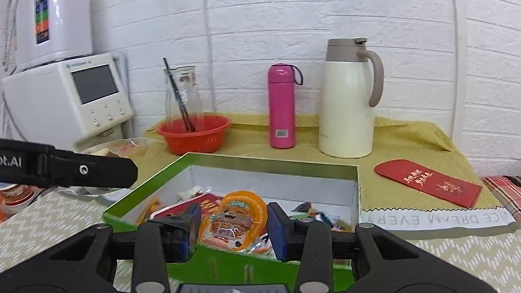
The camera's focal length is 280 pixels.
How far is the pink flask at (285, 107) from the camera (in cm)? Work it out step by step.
Real span ≈ 20.1 cm
Endpoints: (285, 63), (285, 148)
Span in the image = 148 − 63 = 85 px
Distance = focal length × real span ÷ span in the image = 280 × 20.1 ÷ 85 = 66.2 cm
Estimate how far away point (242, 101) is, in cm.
74.8
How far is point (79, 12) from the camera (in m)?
0.67
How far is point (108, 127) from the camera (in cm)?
74.4
